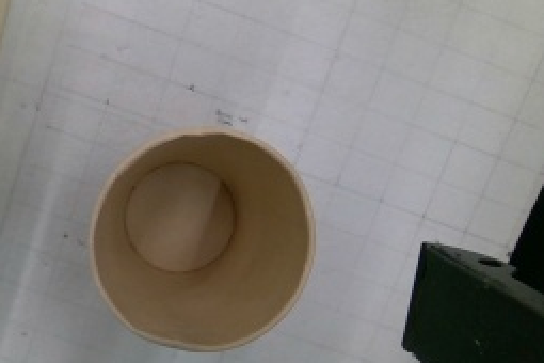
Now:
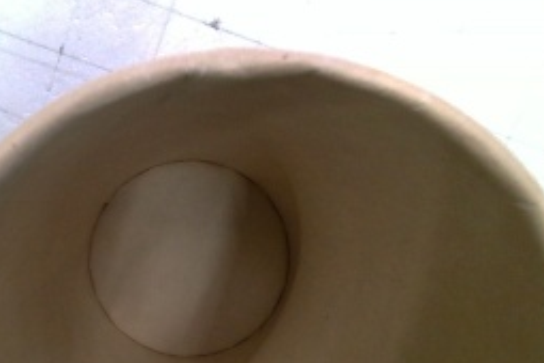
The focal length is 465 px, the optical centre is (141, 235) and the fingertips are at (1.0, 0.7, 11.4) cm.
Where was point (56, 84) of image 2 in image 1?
[104, 121]
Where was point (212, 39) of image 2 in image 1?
[190, 95]
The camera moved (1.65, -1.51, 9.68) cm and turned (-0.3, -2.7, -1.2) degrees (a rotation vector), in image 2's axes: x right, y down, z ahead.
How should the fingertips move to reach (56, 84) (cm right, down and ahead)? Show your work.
Match in image 1: (104, 121)
Lens distortion: small
Corrected for the turn = (104, 121) rotated by (0.3, 2.7, 1.2) degrees = (128, 118)
Shift in x = 128 − 56 = 72 px
Pixels from centre = 128 − 141 = -13 px
Depth = (focal length × move right − pixels from centre × move ahead) ÷ shift = (465 × 1.65 − (-13) × 9.68) ÷ 72 = (767.25 − (-125.84)) ÷ 72 = 893.09 ÷ 72 = 12.4 cm
Right of the camera = (x − centre x) × depth ÷ focal length = (56 − 141) × 12.4 ÷ 465 = -2.3 cm
Down from the camera = (y − centre y) × depth ÷ focal length = (84 − 235) × 12.4 ÷ 465 = -4.0 cm
Offset = (right, down, depth) − fingertips = (-2.3, -4.0, 12.4) − (1.0, 0.7, 11.4) = (-3.3, -4.7, 1.0) cm
Would closing now pinch that exact spot? no
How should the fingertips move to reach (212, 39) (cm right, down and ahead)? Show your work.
Match in image 1: (190, 95)
Lens distortion: small
Corrected for the turn = (190, 95) rotated by (0.3, 2.7, 1.2) degrees = (215, 93)
Shift in y = 93 − 39 = 54 px
Pixels from centre = 93 − 235 = -142 px
Depth = (focal length × move down − pixels from centre × move ahead) ÷ shift = (465 × (-1.51) − (-142) × 9.68) ÷ 54 = (-702.15 − (-1374.56)) ÷ 54 = 672.41 ÷ 54 = 12.5 cm
Right of the camera = (x − centre x) × depth ÷ focal length = (212 − 141) × 12.5 ÷ 465 = 1.9 cm
Down from the camera = (y − centre y) × depth ÷ focal length = (39 − 235) × 12.5 ÷ 465 = -5.3 cm
Offset = (right, down, depth) − fingertips = (1.9, -5.3, 12.5) − (1.0, 0.7, 11.4) = (0.9, -6.0, 1.1) cm
Would closing now pinch that exact spot? no
